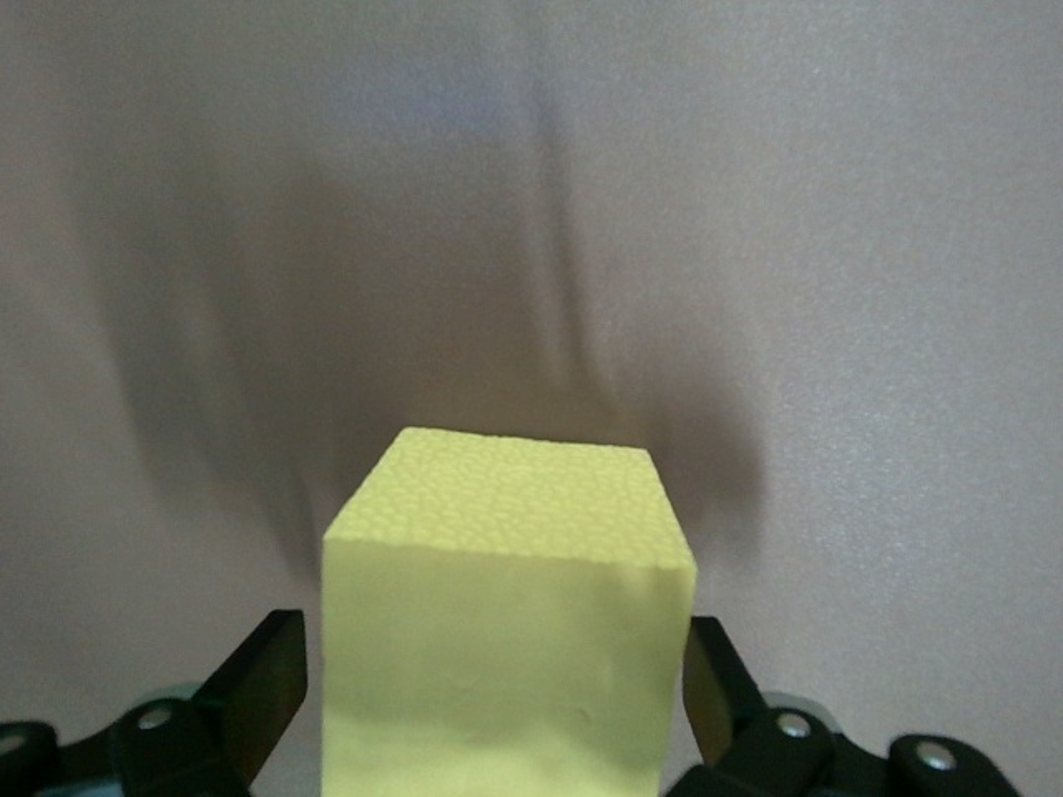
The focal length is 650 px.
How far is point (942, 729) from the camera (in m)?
0.160
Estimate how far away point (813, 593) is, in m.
0.156
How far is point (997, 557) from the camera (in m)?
0.147
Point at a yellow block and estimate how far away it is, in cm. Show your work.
Location: (510, 576)
Endpoints: (324, 612), (687, 614)
Size in the image = √((687 − 324)² + (614 − 612)²) = 363 px
Real size ≈ 5.9 cm
Distance from the camera = focal length × real size / size in the image = 650 × 5.9 / 363 = 10.6 cm
